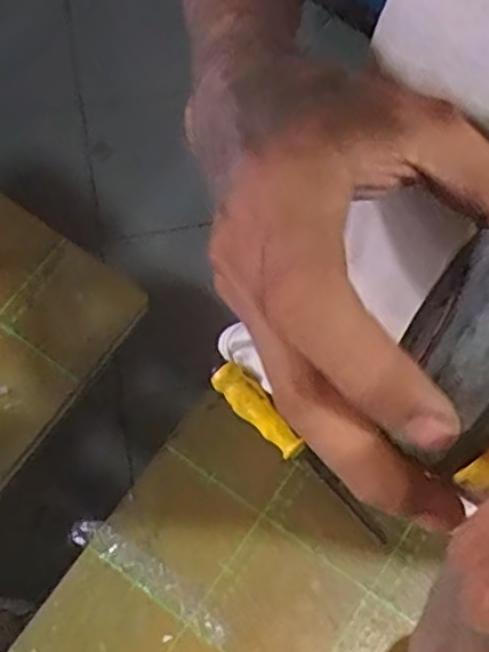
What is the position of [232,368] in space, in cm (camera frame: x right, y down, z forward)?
(-1.1, 3.6, 56.6)

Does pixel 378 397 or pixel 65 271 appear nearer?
pixel 378 397

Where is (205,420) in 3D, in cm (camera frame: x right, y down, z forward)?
(-3.4, 8.1, 57.8)

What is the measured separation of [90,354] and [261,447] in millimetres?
171

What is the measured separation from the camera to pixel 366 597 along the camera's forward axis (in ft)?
1.75

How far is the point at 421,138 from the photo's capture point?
0.21 meters

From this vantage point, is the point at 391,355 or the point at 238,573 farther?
the point at 238,573

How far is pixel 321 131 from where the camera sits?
0.20 m

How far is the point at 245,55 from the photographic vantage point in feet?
0.84

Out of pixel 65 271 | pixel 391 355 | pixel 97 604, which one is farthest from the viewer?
pixel 65 271

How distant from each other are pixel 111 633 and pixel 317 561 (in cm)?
17.1

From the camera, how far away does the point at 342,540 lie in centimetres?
54.9

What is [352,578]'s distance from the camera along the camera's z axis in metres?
0.54

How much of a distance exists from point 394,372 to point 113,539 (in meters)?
0.43

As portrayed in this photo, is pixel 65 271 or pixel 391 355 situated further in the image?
pixel 65 271

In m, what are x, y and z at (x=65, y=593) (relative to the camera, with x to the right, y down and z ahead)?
(-0.140, 0.210, 0.519)

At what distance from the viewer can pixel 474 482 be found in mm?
182

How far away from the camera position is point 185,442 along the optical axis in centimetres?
56.8

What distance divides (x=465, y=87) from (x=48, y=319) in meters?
0.45

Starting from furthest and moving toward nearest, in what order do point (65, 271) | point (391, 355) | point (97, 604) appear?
point (65, 271) > point (97, 604) > point (391, 355)

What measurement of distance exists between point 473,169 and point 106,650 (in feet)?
1.48

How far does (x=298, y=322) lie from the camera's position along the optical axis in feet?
0.53
